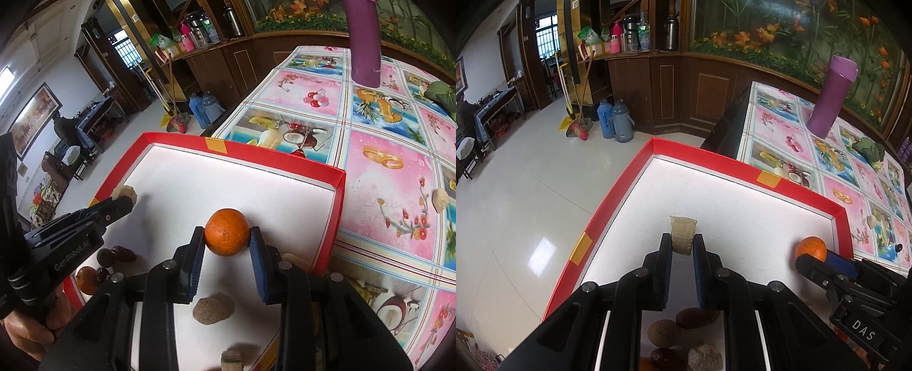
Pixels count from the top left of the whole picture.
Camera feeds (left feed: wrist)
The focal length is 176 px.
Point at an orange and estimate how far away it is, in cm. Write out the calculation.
Position in the image: (226, 231)
Endpoints: (227, 208), (227, 256)
Size in pixels = 256 − 208 = 48 px
Actual size ≈ 3.2 cm
Distance = focal length × actual size / size in pixels = 176 × 3.2 / 48 = 11.7 cm
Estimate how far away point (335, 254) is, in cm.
10.8
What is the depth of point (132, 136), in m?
2.383
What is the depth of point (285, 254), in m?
0.107
